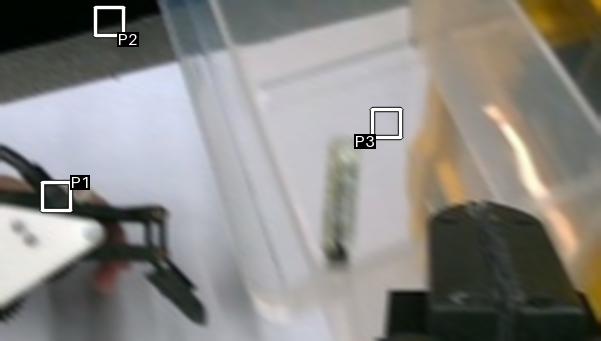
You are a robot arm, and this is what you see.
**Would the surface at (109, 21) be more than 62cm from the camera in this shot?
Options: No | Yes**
Yes

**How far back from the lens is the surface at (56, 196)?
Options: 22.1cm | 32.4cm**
32.4cm

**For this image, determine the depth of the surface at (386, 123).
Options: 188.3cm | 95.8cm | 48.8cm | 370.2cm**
48.8cm

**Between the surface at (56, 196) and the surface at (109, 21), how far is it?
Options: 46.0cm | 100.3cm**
100.3cm

